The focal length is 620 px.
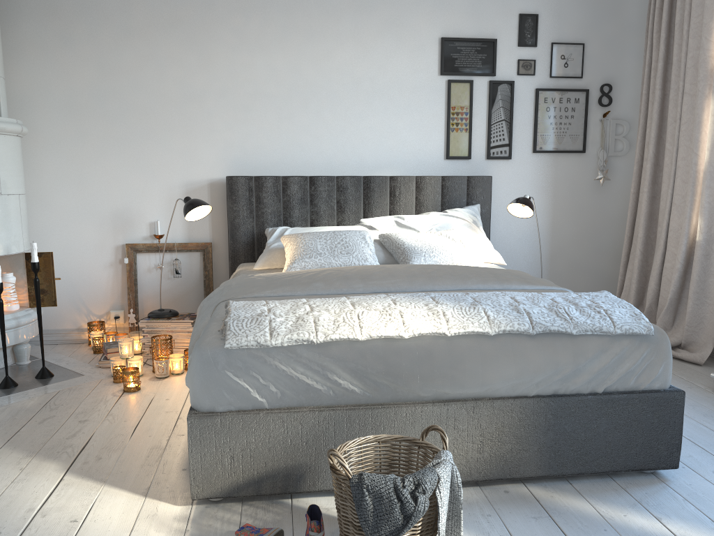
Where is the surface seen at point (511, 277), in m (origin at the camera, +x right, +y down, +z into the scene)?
(0.71, -0.01, 2.84)

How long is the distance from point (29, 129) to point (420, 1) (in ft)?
8.30

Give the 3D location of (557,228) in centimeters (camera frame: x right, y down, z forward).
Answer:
(138, -35, 425)

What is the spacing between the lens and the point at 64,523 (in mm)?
1868

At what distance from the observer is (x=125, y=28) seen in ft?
12.2

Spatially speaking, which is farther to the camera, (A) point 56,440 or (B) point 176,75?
(B) point 176,75

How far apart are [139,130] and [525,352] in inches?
113

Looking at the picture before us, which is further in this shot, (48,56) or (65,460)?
(48,56)

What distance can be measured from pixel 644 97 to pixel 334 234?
7.14ft

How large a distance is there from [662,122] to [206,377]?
3208 millimetres

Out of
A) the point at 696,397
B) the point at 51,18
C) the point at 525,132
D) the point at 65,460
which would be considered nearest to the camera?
the point at 65,460

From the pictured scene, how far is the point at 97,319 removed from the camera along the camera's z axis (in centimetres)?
395

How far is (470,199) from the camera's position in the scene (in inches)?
156

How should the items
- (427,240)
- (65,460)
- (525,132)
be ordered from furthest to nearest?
(525,132) > (427,240) > (65,460)

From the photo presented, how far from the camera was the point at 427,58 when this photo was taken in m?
3.96

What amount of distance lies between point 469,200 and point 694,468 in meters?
2.17

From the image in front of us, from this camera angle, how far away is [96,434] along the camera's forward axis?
2525 mm

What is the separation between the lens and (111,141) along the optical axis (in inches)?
149

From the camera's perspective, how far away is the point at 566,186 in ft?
13.8

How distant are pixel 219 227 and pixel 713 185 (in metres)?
2.87

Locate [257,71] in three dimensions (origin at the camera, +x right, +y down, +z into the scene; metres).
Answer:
(-0.62, -1.29, 3.84)

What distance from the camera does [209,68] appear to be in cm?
380

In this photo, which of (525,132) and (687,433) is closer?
(687,433)
